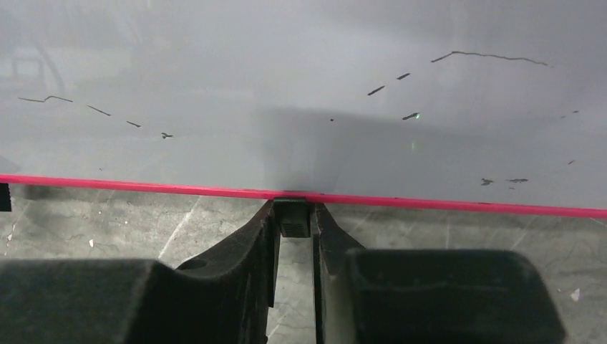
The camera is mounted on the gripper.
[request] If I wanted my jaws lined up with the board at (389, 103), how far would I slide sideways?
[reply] right by 4.4 centimetres
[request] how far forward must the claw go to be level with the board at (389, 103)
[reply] 3.8 centimetres
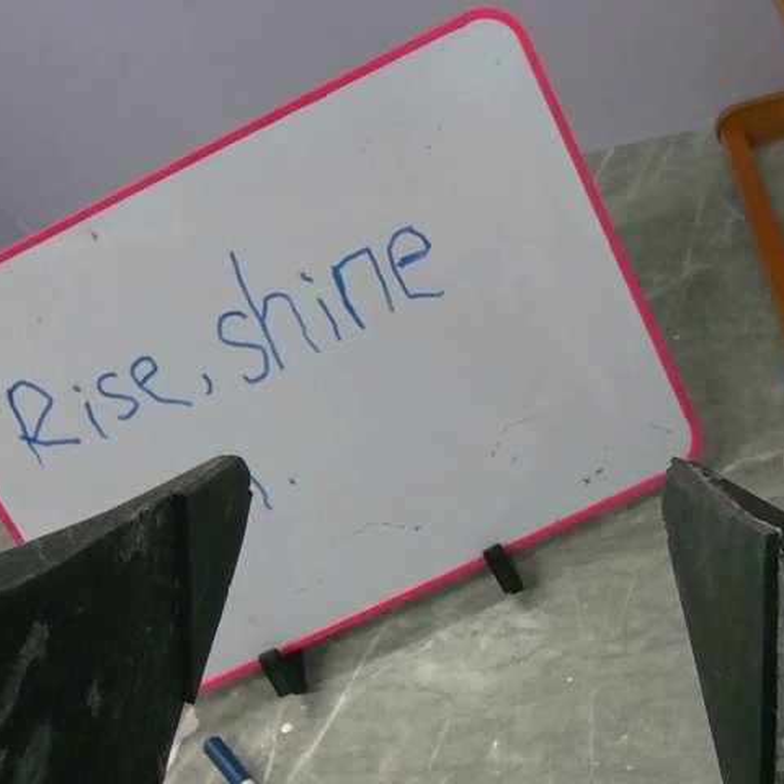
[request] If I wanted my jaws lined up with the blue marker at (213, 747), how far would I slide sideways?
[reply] left by 16.7 centimetres
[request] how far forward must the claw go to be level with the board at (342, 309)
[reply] 22.5 centimetres
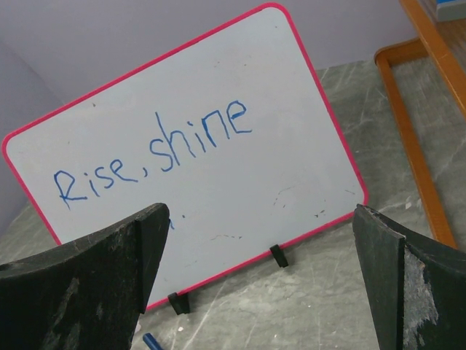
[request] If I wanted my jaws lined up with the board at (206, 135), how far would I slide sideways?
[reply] left by 8.3 centimetres
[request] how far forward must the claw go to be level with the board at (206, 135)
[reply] 22.3 centimetres
